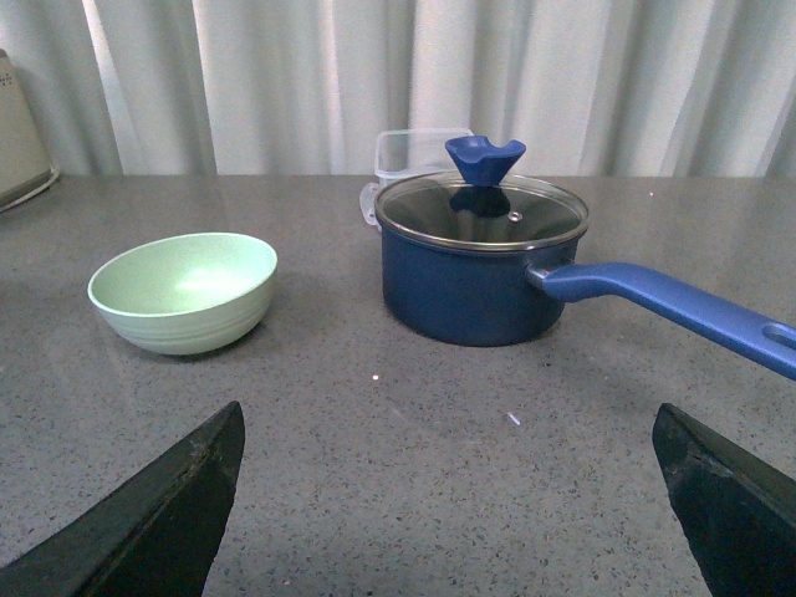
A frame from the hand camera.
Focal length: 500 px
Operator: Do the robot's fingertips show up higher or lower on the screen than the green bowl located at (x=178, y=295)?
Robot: In the 2D image, the robot's fingertips appear lower than the green bowl located at (x=178, y=295).
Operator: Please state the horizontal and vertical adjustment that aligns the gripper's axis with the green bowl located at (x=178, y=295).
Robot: Go 7.9 in to the left and 5.4 in down.
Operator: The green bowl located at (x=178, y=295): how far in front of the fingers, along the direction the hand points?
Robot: 11.8 in ahead.
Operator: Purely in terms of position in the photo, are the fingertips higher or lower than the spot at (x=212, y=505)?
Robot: The fingertips are higher in the photo.
